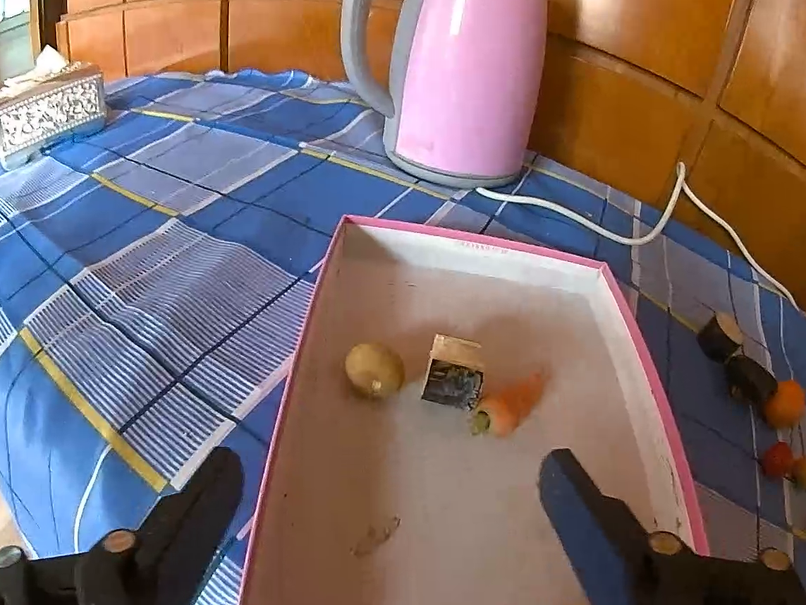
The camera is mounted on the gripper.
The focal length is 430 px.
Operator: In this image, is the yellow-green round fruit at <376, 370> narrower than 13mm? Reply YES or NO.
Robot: NO
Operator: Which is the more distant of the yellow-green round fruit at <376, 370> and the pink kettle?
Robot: pink kettle
